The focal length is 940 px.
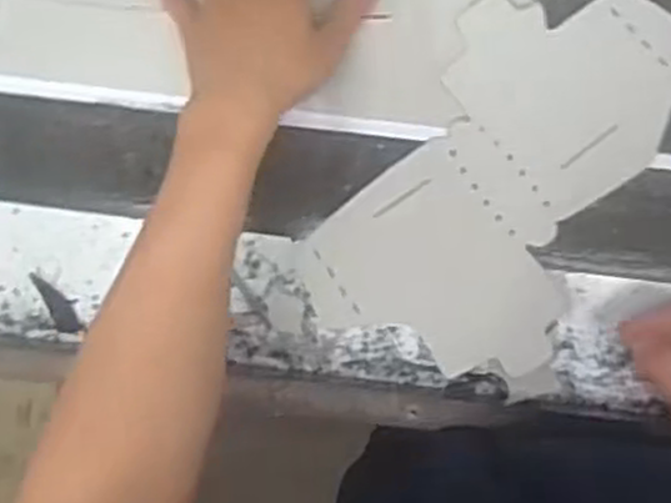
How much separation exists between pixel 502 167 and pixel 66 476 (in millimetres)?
325

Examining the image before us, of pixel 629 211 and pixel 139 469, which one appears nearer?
pixel 139 469

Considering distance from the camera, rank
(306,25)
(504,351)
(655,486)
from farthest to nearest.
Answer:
1. (504,351)
2. (306,25)
3. (655,486)

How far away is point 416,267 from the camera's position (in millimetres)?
629

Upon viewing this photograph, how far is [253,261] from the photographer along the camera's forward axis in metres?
0.66

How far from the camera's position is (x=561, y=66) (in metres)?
0.59

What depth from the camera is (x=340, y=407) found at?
634 mm

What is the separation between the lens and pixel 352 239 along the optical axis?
62.6 cm

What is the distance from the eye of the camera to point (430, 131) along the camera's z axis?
0.61m

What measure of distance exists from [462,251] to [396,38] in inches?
5.75

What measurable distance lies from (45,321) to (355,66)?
285 mm

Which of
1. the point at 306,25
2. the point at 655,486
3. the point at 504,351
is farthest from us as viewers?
the point at 504,351

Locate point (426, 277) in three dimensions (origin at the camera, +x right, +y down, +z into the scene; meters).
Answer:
(0.062, 0.018, 0.629)

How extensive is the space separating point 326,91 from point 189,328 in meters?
0.21

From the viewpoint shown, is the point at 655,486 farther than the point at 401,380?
No

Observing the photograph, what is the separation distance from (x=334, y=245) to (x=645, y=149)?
0.21 m

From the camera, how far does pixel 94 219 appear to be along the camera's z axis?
0.67 meters

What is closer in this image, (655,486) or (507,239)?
(655,486)

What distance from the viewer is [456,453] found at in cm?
55.5

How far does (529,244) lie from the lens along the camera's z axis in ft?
2.01

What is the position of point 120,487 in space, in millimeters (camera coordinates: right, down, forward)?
(-97, 108, 442)

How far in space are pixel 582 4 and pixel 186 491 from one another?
0.38 metres

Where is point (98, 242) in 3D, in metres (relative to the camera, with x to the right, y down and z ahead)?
(-0.163, -0.006, 0.672)
